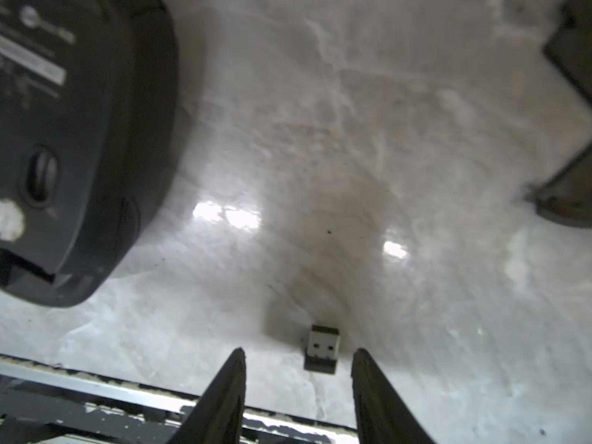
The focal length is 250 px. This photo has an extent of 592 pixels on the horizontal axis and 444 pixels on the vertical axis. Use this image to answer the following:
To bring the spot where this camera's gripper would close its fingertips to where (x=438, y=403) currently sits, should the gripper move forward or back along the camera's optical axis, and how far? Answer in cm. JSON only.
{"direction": "forward", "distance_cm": 2.0}

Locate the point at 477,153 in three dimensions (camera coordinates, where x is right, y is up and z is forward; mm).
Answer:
(59, 21, 80)

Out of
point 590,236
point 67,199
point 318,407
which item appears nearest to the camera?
point 67,199

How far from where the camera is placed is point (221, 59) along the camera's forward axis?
0.078m

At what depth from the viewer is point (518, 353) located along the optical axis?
103 millimetres

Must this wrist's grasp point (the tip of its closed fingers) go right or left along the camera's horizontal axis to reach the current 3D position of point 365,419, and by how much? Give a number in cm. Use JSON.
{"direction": "right", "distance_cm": 2.2}

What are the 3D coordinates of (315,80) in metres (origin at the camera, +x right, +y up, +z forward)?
(0.006, 0.041, 0.077)

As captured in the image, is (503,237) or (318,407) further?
(318,407)

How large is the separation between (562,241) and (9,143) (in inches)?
6.56

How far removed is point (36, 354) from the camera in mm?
129

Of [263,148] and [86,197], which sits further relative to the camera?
[263,148]

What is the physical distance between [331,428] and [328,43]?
157 mm

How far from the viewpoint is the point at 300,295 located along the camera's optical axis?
103 mm

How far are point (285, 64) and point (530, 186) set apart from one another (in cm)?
8.7

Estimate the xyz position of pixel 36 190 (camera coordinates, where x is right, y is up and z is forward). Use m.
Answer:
(-0.064, 0.007, 0.062)

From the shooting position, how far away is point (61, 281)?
7.1 centimetres

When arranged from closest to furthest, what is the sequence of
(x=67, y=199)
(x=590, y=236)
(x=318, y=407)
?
(x=67, y=199)
(x=590, y=236)
(x=318, y=407)

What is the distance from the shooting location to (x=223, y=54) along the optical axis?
7.7 cm

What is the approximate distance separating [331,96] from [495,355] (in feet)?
0.384

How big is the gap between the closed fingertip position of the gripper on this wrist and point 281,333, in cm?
1.7

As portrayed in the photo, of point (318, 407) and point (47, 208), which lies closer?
point (47, 208)

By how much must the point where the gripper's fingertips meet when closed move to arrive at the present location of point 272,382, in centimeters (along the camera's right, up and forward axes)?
(-1.2, -2.1, 2.5)

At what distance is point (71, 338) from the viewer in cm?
12.3

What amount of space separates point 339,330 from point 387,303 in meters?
0.023

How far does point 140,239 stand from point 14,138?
48 millimetres

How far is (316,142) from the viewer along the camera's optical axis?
0.272 feet

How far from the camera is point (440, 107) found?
7.6 centimetres
